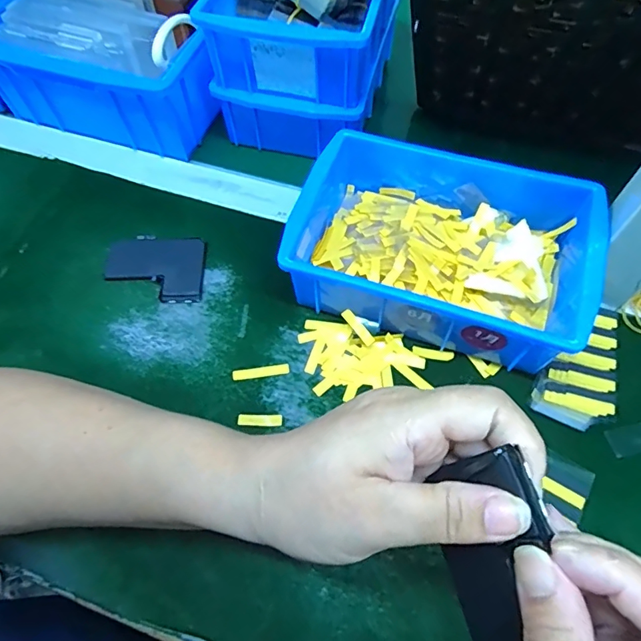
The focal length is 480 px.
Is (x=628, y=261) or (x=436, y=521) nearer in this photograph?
(x=436, y=521)

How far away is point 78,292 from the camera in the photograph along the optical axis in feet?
1.23

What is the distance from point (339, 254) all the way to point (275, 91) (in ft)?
0.50

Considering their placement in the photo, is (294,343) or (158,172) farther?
(158,172)

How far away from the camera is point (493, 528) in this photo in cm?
16.1

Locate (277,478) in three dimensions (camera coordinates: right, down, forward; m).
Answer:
(-0.016, 0.058, 0.175)

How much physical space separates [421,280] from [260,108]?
8.07 inches

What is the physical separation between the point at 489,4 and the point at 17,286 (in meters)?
0.39

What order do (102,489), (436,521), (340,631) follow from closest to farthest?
(436,521) < (102,489) < (340,631)

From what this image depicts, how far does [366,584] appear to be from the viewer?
0.907 feet

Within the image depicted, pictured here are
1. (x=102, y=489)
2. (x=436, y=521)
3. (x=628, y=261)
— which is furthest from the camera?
(x=628, y=261)

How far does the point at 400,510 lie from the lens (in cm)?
16.1

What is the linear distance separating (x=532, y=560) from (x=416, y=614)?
142mm

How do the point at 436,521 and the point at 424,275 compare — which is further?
the point at 424,275

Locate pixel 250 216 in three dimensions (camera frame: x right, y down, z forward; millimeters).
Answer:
(-60, -90, 411)

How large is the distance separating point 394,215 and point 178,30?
26.5 centimetres

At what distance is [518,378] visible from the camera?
332 mm

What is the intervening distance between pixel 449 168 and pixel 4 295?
0.36 meters

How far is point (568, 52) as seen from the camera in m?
0.31

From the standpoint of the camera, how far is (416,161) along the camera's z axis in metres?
0.36

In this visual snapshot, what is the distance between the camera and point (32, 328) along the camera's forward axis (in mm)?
362

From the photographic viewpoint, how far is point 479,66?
0.38m

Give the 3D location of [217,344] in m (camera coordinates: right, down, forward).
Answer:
(-0.076, 0.018, 0.352)
